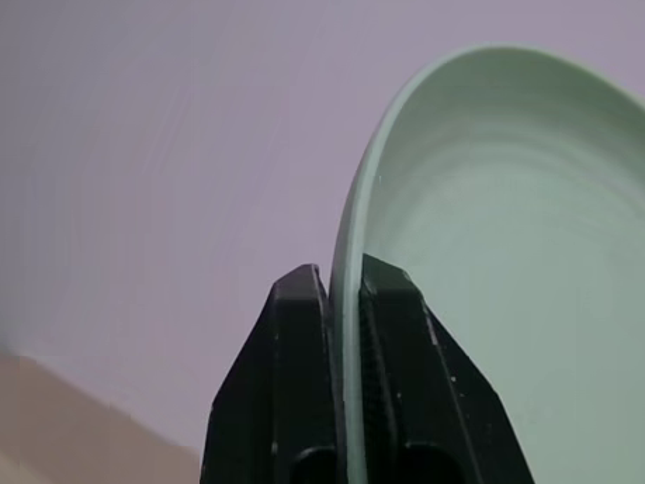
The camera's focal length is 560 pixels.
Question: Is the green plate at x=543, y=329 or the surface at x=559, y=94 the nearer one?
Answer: The green plate at x=543, y=329.

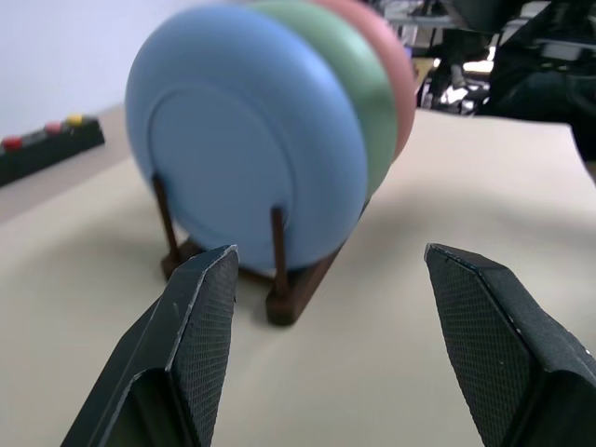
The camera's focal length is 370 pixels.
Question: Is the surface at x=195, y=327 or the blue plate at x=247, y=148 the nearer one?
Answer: The surface at x=195, y=327.

